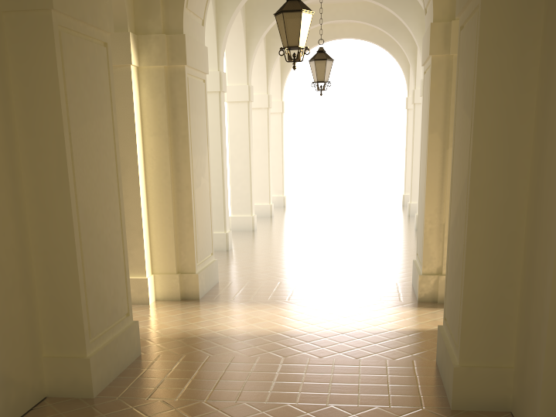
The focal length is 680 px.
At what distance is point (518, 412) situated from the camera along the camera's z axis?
573 cm

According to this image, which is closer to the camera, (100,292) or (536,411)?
(536,411)

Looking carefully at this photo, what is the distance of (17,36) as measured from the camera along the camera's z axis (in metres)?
6.35

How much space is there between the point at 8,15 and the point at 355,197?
1020 inches

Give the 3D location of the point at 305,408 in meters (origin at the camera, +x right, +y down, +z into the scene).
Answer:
(0.27, 1.87, 6.20)

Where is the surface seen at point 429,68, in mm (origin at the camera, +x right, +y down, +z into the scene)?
(2290, -2063, 10909)

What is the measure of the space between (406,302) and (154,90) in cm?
502

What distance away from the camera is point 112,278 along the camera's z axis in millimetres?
7361

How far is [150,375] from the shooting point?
7.22m

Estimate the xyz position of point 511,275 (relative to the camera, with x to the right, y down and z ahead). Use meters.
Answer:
(2.05, 0.58, 5.98)

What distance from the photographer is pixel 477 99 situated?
5.90 m

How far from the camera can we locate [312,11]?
8855 millimetres

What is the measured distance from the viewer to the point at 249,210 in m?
20.0

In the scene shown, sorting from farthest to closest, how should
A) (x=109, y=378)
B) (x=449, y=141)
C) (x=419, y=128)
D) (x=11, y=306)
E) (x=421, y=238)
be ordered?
(x=419, y=128) > (x=421, y=238) > (x=449, y=141) > (x=109, y=378) > (x=11, y=306)

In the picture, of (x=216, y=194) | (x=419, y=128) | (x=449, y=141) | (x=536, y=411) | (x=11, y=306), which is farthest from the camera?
(x=419, y=128)

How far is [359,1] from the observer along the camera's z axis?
74.4 feet

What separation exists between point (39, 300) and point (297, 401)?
8.90 ft

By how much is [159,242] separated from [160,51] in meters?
2.83

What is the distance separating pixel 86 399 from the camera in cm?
652

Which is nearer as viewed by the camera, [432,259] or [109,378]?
[109,378]

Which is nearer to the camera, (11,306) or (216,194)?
(11,306)

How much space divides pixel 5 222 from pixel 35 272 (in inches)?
26.6

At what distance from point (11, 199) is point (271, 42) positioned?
18013 mm
